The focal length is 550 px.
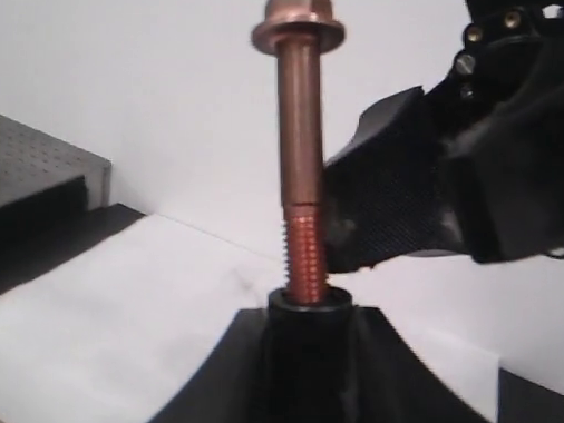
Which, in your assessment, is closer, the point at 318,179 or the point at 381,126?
the point at 318,179

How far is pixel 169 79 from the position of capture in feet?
2.77

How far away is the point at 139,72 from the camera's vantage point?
862mm

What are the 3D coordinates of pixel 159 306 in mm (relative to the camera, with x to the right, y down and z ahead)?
(-161, 126, 739)

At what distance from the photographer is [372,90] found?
2.329ft

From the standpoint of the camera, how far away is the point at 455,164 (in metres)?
0.14

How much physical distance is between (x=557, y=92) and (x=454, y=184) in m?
0.04

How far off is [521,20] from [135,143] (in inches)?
31.74

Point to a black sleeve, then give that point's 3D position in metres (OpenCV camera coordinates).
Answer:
(310,380), at (0.005, 0.031, 0.103)

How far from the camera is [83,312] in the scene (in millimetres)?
699

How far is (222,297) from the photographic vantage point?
0.79 m

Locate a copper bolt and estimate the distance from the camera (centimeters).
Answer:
(300, 141), 10.7 centimeters

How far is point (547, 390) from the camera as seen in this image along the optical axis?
0.77 m

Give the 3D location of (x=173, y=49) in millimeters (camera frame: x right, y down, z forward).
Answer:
(-161, -241, 821)

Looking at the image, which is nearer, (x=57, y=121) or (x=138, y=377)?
(x=138, y=377)

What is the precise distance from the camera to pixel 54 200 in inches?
33.40

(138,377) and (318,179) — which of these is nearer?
(318,179)

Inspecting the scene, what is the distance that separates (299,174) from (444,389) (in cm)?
4.7

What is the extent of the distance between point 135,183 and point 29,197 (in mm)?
190
